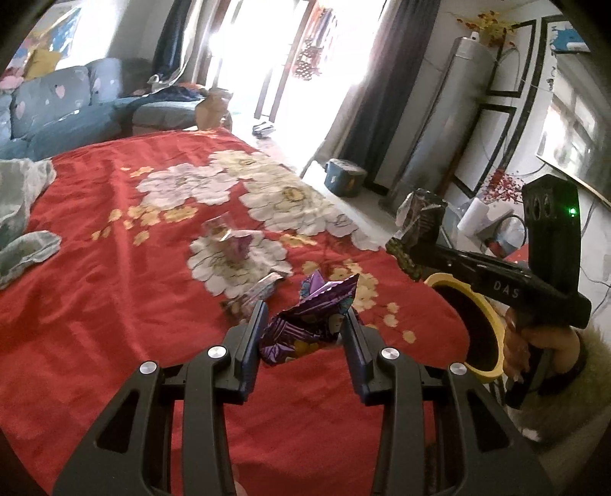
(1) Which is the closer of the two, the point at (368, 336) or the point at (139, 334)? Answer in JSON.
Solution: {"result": "point at (368, 336)"}
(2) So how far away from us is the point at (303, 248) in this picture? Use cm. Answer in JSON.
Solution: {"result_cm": 29.6}
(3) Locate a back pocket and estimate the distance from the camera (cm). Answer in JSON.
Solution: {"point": null, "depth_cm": null}
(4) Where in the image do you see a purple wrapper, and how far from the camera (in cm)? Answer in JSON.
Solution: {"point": [311, 319], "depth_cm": 10.4}
